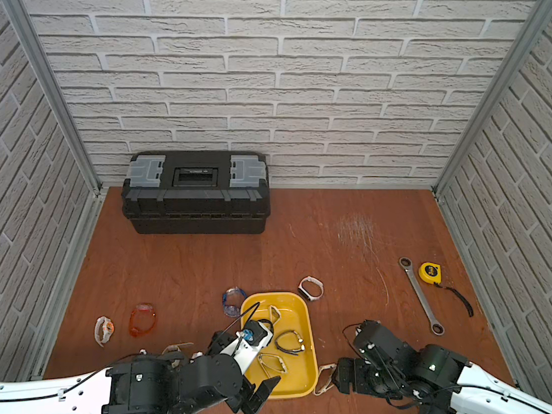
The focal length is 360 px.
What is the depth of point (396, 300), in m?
0.970
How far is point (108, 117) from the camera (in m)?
1.071
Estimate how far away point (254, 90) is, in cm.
100.3
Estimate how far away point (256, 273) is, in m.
1.026
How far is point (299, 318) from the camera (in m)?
0.922
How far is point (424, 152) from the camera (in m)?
1.169
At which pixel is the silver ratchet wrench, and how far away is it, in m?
(406, 262), 1.040 m
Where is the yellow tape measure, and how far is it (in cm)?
(430, 272), 99.5 cm
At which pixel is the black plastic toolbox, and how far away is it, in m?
(165, 193), 0.978 m
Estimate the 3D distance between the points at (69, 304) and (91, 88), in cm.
58.8
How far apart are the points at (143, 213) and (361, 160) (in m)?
0.716
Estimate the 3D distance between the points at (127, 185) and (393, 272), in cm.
78.2
